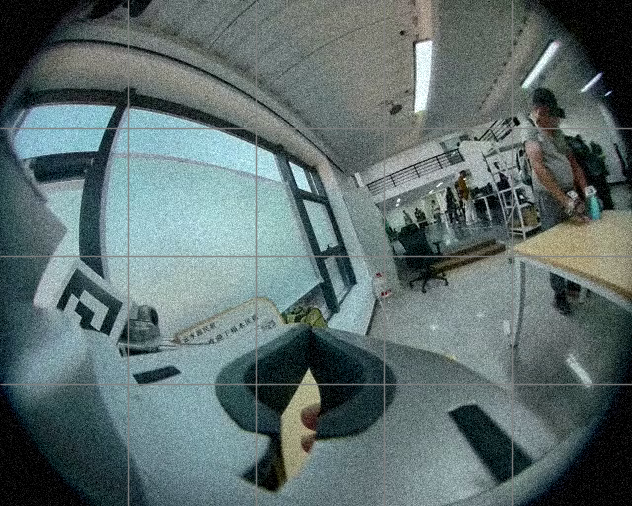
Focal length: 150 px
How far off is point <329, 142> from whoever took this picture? roughly 231.3 cm
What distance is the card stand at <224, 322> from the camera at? roughly 13.6 cm
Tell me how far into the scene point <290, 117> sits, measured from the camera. roughly 138.0 cm
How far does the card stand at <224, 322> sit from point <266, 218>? roughly 123.8 cm
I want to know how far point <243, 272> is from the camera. roughly 94.9 cm
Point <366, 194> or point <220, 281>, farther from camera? point <366, 194>
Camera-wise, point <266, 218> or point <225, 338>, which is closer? point <225, 338>
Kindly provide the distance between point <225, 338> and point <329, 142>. roughly 301.5 cm
